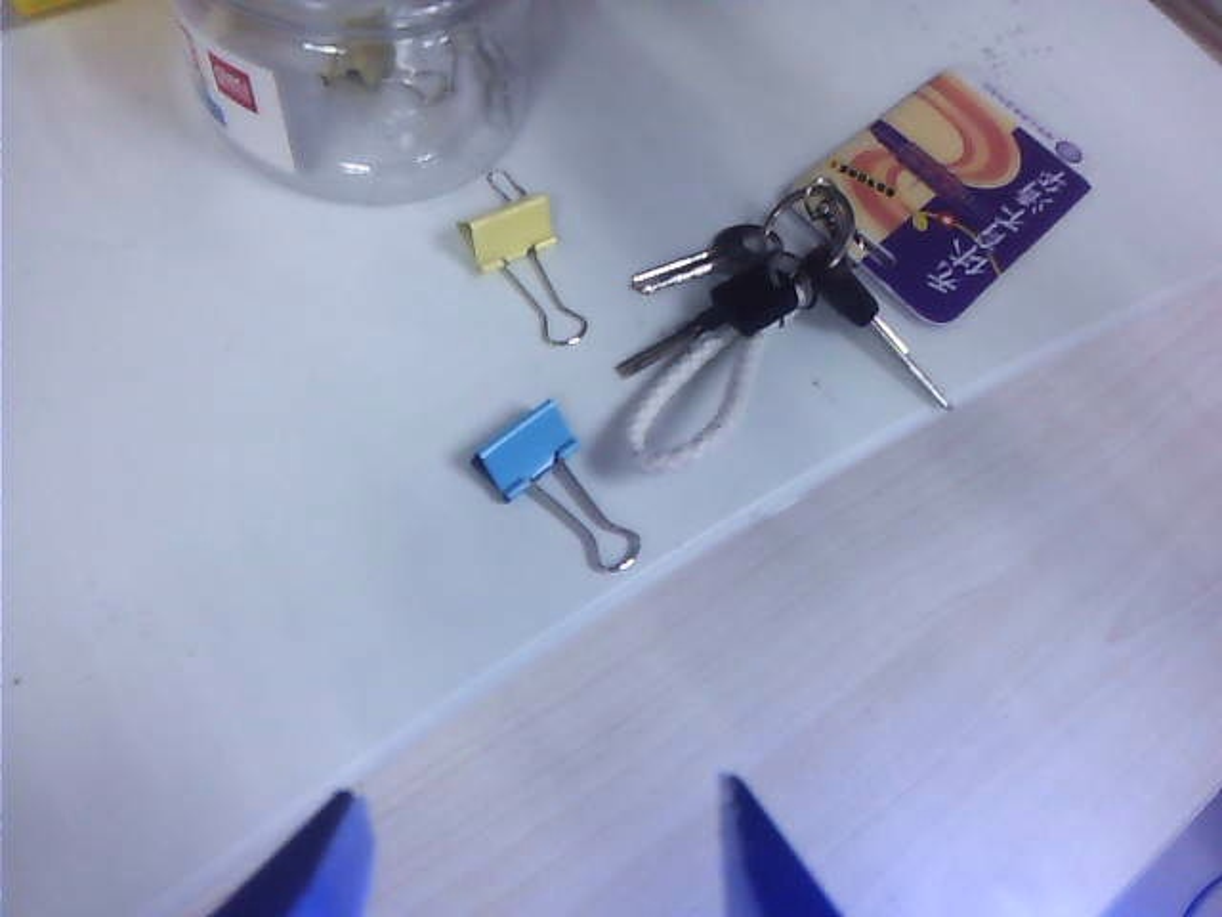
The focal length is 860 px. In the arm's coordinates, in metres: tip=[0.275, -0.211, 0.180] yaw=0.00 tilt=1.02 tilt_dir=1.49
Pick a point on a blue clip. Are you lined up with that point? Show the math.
Blue clip: at (531, 447)
Where the gripper would land if lowered straight down: (503, 892)
Error right in the image ≈ -0.003 m
Error up in the image ≈ 0.101 m
Image right, in the arm's axes = (cos(yaw), sin(yaw)) = (cos(0.00), sin(0.00)) = (1.000, 0.000)
Image up, in the arm's axes = (-sin(yaw), cos(yaw)) = (0.000, 1.000)
Move = error right × image right + error up × image up = -0.003 × (1.000, 0.000) + 0.101 × (0.000, 1.000) = (-0.003, 0.101) m
New position = tip + move = (0.275, -0.211) + (-0.003, 0.101) = (0.272, -0.110) m
Distance to move = √((-0.003)² + 0.101²) = 0.101 m
Lined up (within 0.02 m)? 0.101 ≥ 0.02, so no
